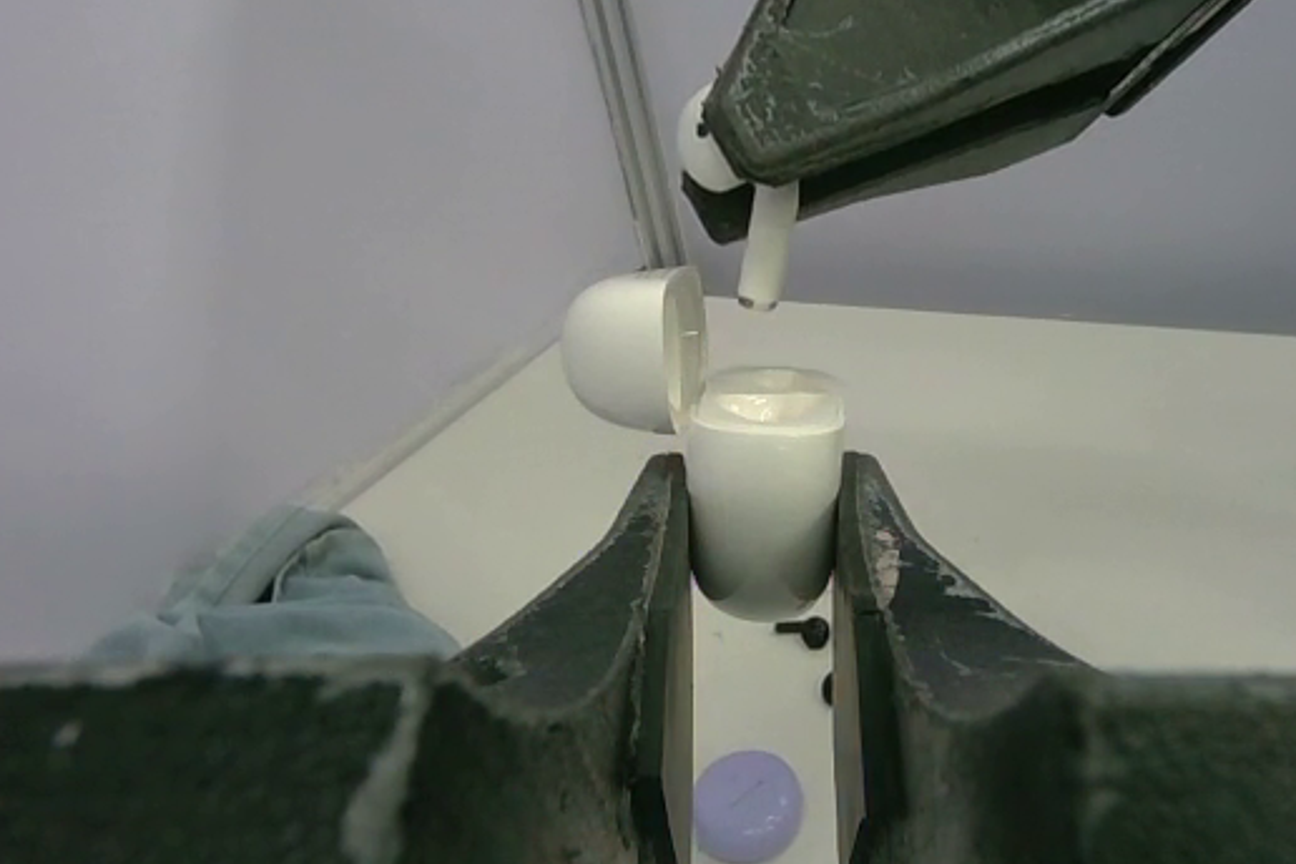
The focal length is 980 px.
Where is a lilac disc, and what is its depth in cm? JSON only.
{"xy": [749, 794], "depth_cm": 41.7}
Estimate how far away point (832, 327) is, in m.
0.835
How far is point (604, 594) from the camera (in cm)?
9.3
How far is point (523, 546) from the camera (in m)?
0.633
